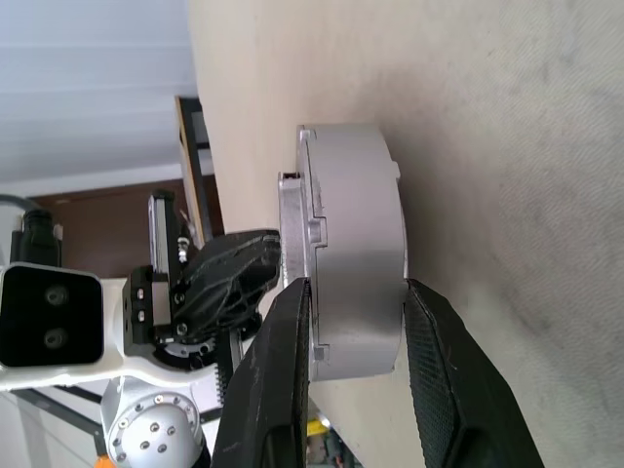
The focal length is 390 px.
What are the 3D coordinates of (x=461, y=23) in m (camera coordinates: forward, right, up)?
(0.096, 0.039, 0.052)

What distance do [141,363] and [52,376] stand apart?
0.118ft

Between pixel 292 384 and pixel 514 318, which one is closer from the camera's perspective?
pixel 292 384

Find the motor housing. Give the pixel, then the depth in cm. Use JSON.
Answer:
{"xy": [355, 249], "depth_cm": 9.1}

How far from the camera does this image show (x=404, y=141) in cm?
12.8

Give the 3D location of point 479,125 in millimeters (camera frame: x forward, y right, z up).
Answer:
(96, 43, 27)

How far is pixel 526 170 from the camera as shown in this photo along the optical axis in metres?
0.086

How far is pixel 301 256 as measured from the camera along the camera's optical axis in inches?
4.08

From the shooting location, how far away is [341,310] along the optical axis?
93mm

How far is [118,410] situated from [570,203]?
0.265m

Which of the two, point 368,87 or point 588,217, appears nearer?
point 588,217

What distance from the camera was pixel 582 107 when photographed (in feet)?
0.240

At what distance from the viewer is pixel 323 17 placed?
6.45 inches

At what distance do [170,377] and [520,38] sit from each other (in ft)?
0.619

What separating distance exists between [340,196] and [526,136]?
0.043m

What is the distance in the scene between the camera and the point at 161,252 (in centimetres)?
16.8

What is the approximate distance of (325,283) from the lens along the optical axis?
0.298ft
